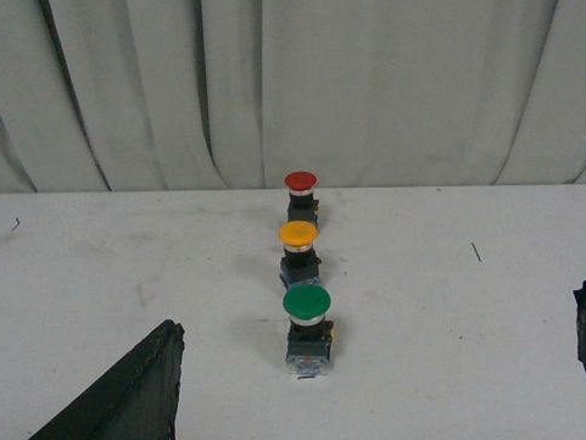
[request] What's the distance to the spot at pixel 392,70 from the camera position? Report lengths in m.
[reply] 0.580 m
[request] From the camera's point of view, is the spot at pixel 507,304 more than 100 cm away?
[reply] no
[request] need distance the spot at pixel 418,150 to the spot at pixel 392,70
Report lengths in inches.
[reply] 4.9 in
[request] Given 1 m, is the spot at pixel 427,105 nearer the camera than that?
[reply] yes
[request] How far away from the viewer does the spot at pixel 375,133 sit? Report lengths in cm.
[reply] 63.7 cm
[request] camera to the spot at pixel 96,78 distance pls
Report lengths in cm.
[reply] 60.9 cm
